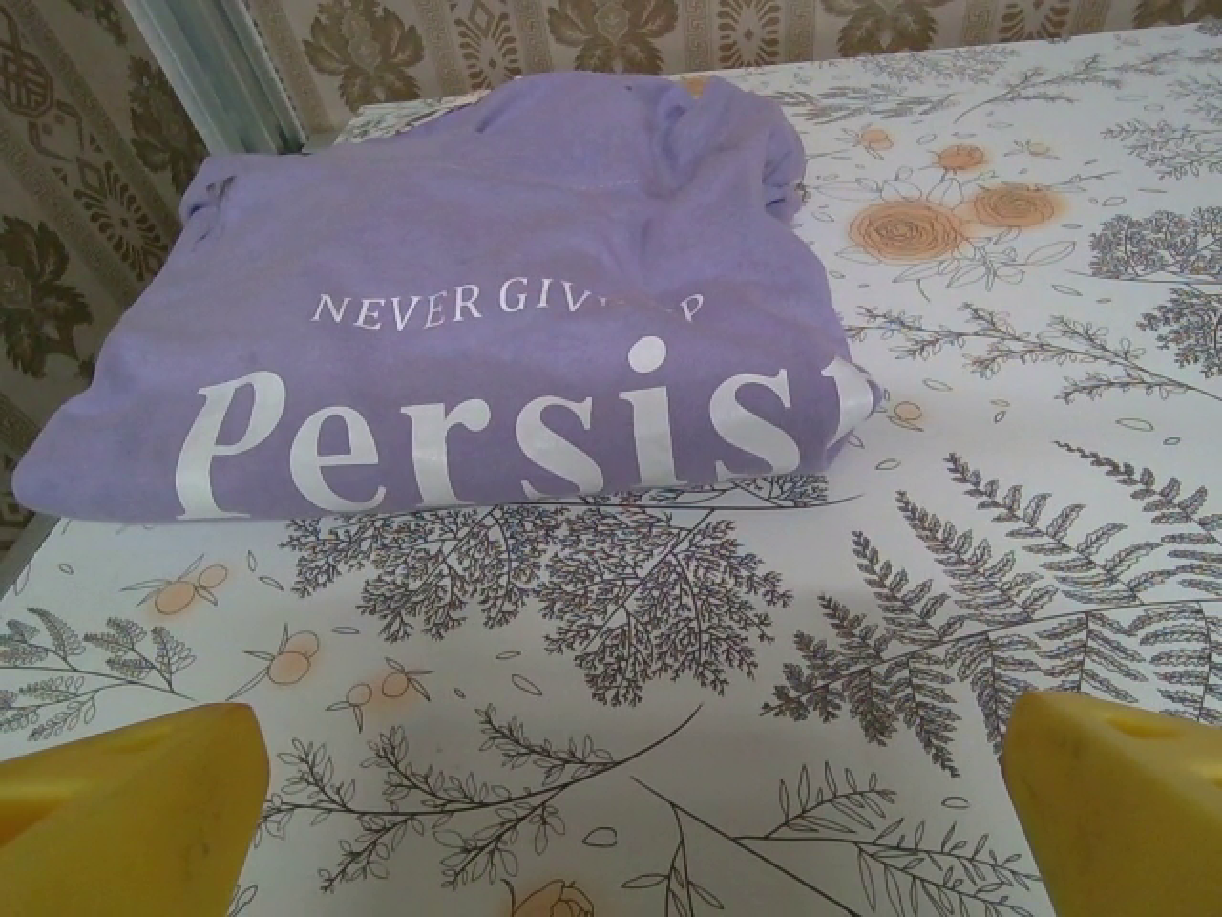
1. What is the longest measurement of the t-shirt near 497,363? Use cm. Roughly is fine.
22 centimeters
